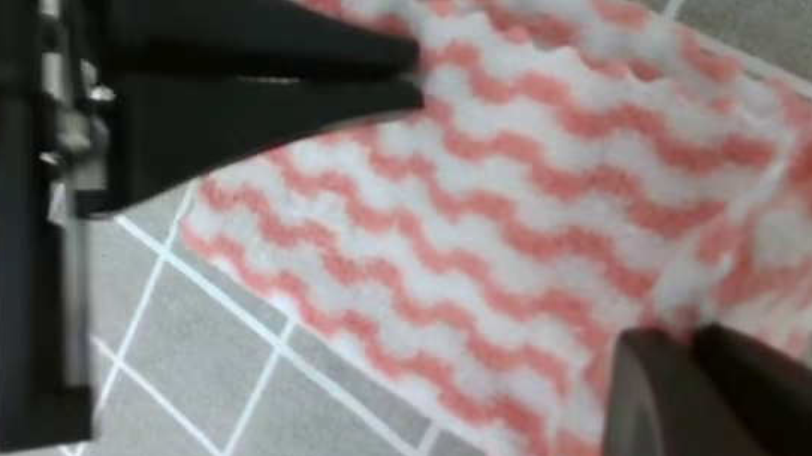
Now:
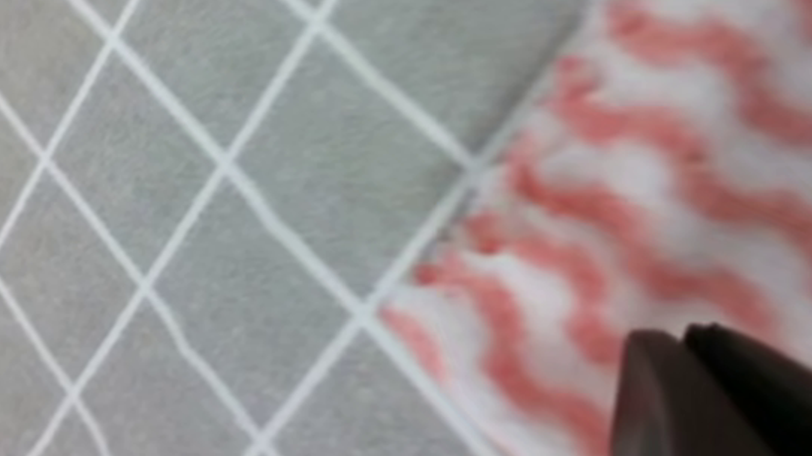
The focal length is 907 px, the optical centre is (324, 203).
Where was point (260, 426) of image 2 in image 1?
[117, 351]
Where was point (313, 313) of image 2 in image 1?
[137, 261]
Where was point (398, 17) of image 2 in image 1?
hidden
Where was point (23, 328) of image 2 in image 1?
out of view
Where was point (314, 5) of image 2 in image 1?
hidden
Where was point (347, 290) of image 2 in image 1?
[155, 239]
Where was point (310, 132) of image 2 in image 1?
hidden
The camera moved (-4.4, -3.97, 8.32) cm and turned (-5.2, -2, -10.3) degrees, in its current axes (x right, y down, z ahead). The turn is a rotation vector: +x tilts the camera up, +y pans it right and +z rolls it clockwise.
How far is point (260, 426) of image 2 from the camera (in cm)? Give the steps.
Same point in image 1: (117, 351)
Lens distortion: small
Without the rotation = (117, 351) rotated by (5.2, 2, 10.3) degrees = (136, 231)
Parallax in y = 231 − 426 = -195 px
Pixels from centre = 231 − 203 = 28 px
Depth = (focal length × move down − pixels from centre × move ahead) ÷ parallax = (907 × (-3.97) − 28 × 8.32) ÷ (-195) = (-3600.79 − 232.96) ÷ (-195) = -3833.75 ÷ (-195) = 19.7 cm
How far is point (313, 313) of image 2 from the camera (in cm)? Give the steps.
Same point in image 1: (137, 261)
Lens distortion: small
Without the rotation = (137, 261) rotated by (5.2, 2, 10.3) degrees = (170, 148)
Parallax in y = 148 − 313 = -165 px
Pixels from centre = 148 − 203 = -55 px
Depth = (focal length × move down − pixels from centre × move ahead) ÷ parallax = (907 × (-3.97) − (-55) × 8.32) ÷ (-165) = (-3600.79 − (-457.6)) ÷ (-165) = -3143.19 ÷ (-165) = 19.0 cm
